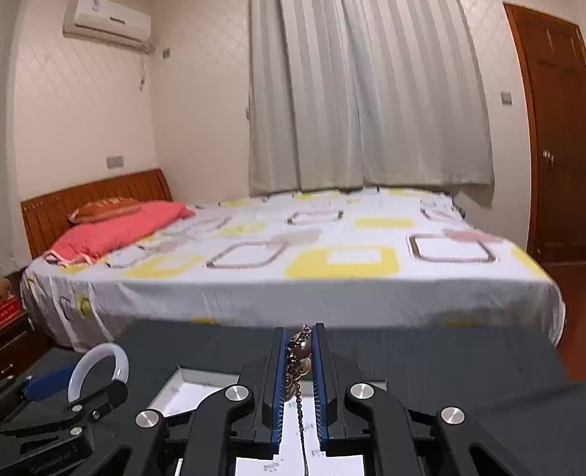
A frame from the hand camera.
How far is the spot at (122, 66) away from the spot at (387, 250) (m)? 2.41 m
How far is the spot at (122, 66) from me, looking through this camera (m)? 1.78 m
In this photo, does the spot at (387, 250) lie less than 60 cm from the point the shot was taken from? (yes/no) No
